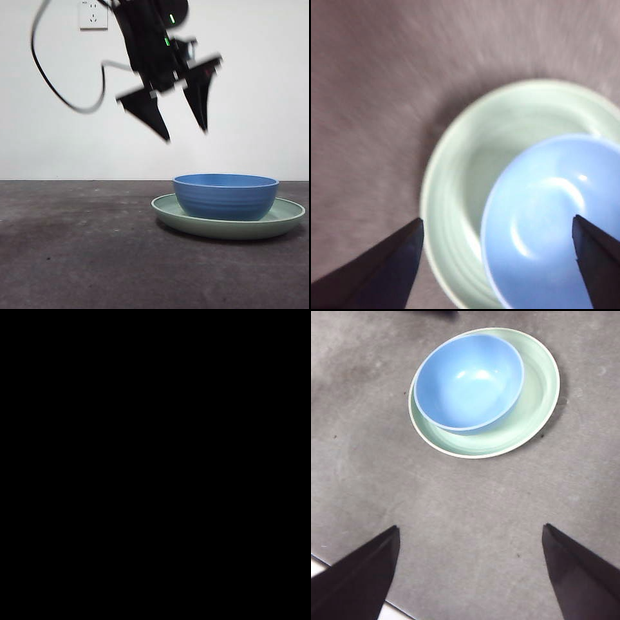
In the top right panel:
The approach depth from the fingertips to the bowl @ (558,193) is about 0.121 metres.
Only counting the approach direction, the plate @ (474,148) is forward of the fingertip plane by 0.119 metres.
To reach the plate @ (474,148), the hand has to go left.
